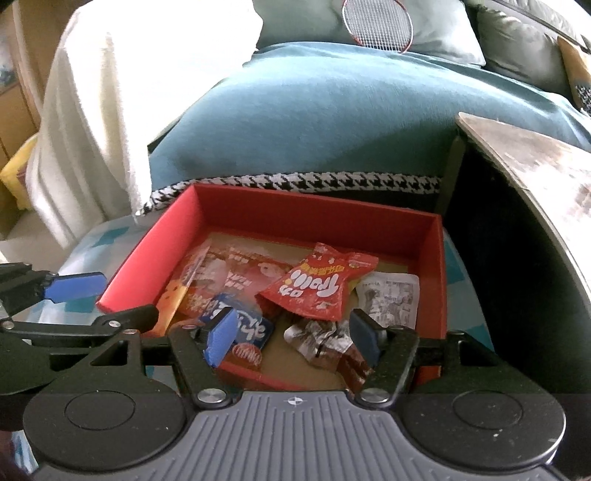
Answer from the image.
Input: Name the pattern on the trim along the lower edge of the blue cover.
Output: The trim has a black and white houndstooth pattern.
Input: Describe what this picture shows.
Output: A robot gripper with black jaws and blue pads is in front of an open box of packaged snacks, with a blue-covered seat and cushions behind it.
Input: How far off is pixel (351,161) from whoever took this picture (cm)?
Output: ~28.2 centimetres
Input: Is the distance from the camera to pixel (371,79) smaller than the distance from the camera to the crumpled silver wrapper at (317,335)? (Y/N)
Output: N
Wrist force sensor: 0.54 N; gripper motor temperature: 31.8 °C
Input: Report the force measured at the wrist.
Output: The wrist force sensor reads 0.54 N.
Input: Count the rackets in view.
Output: One racket
